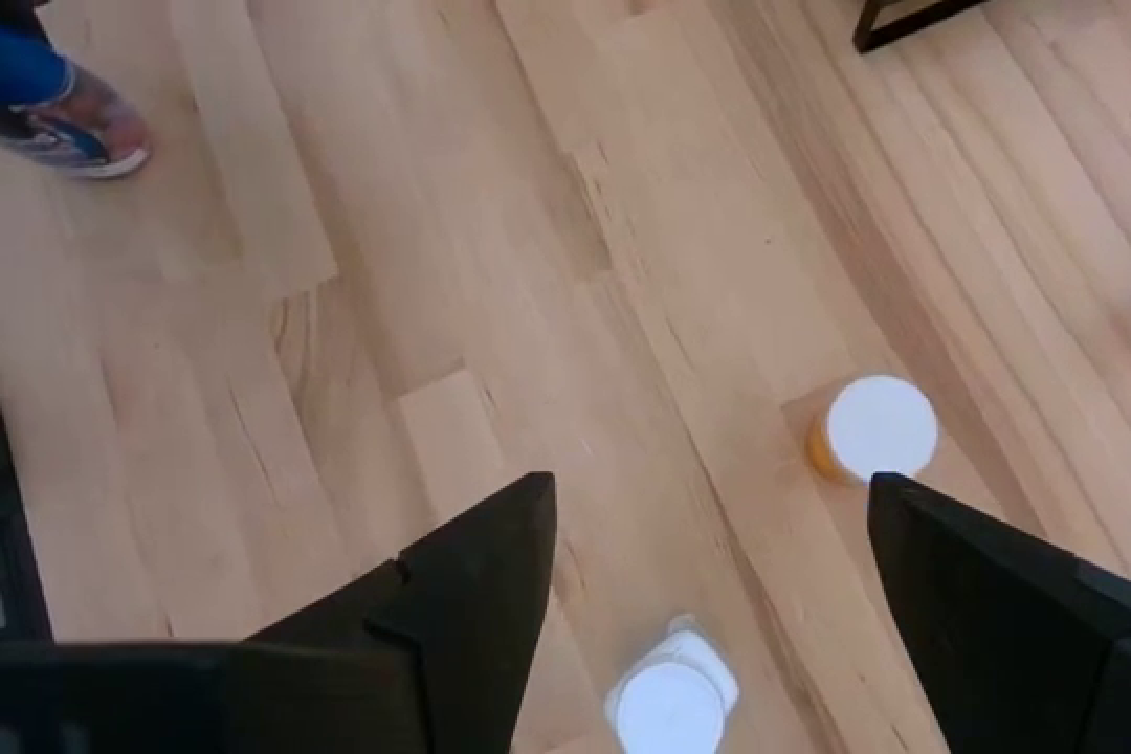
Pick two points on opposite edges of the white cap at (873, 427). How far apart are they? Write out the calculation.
Real span ~ 4.6 cm
Opposite edges: (826, 434), (936, 419)
Span in the image = sqrt((936 - 826)**2 + (434 - 419)**2) = 111 px
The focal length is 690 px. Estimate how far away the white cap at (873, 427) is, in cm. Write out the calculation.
Depth = focal length * real span / span in the image = 690 * 4.6 / 111 = 28.6 cm
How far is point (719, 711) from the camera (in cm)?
24.5
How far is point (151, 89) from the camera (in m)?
0.40
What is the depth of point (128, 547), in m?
0.35
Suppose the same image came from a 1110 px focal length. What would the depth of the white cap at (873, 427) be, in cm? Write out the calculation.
Depth = focal length * real span / span in the image = 1110 * 4.6 / 111 = 46.0 cm
